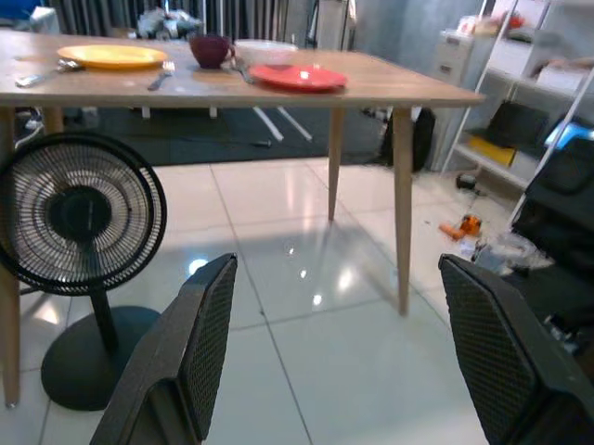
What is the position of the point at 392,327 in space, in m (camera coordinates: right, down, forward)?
(0.287, 0.332, 1.143)

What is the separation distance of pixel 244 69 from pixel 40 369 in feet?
2.92

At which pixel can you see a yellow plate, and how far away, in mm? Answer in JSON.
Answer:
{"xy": [111, 56], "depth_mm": 776}

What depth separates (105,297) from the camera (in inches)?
33.43

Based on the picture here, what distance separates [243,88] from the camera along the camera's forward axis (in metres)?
0.74

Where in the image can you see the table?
(389, 91)

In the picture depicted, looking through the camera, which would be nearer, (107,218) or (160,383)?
(160,383)

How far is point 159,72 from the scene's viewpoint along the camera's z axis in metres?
0.76

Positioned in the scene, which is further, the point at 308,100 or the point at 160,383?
the point at 308,100

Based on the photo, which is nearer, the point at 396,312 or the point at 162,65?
the point at 162,65

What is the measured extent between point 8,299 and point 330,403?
0.75 metres

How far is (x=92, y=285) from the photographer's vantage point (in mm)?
734

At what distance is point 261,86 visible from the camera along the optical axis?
763mm

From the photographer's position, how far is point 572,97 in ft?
5.01

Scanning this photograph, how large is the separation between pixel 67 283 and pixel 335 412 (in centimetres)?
65.7

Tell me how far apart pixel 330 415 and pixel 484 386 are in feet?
3.02

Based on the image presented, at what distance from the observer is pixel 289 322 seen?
1.13m

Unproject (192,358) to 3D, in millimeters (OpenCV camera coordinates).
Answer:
(-20, 26, 71)

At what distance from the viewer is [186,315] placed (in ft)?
0.26
